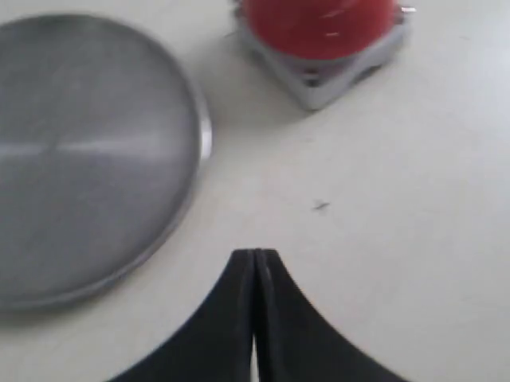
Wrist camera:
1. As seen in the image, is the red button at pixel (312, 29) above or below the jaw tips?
Above
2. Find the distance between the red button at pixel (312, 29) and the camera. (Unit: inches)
Approx. 8.3 inches
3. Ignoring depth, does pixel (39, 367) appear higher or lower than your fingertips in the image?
Lower
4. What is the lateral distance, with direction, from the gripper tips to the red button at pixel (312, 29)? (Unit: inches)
Right: 1.2 inches
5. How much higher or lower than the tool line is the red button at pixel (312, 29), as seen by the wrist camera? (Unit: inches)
Up: 2.7 inches
